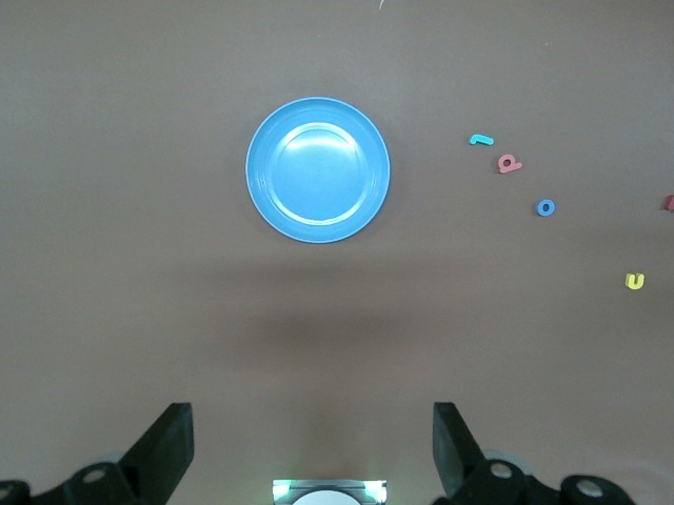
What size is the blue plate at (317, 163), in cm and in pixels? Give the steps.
Actual size: about 19.8 cm
Opposite edges: (318, 97), (318, 242)
Apparent size = 242 - 97 = 145 px
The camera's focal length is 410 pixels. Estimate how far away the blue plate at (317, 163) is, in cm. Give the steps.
Depth = focal length * actual size / apparent size = 410 * 19.8 / 145 = 56.0 cm
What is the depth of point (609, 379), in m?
0.67
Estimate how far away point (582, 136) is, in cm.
58.3
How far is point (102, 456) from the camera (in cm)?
67.4
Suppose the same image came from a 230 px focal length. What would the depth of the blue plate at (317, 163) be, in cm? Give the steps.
Depth = focal length * actual size / apparent size = 230 * 19.8 / 145 = 31.4 cm
